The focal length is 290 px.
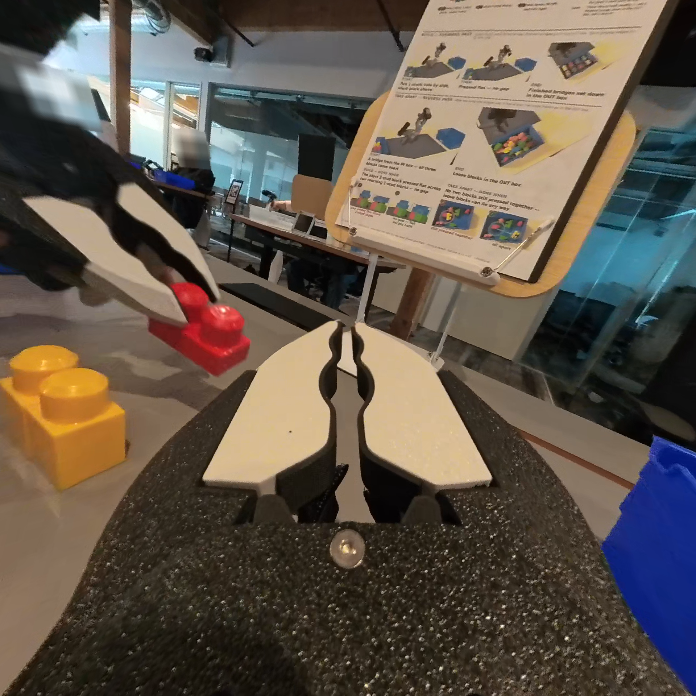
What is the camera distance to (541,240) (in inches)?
13.38

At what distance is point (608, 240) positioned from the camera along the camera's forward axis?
3027 mm

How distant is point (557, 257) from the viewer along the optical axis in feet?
1.09

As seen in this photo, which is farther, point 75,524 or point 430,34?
point 430,34

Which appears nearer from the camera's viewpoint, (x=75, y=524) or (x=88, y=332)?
(x=75, y=524)

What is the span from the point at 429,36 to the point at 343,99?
4.41 m

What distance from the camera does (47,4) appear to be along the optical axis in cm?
12.7

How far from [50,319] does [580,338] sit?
4.16 meters

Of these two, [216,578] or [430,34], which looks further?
[430,34]

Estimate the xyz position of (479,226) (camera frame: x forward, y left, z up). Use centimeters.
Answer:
(36.8, -16.5, 15.3)

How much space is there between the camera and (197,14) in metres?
4.16

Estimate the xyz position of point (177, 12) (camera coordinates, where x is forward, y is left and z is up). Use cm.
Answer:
(394.4, 229.9, 453.6)

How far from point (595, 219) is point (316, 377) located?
1.296 feet

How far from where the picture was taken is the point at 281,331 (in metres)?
0.45

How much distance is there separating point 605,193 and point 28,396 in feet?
1.71

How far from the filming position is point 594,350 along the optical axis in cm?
314.7

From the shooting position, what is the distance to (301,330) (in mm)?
478

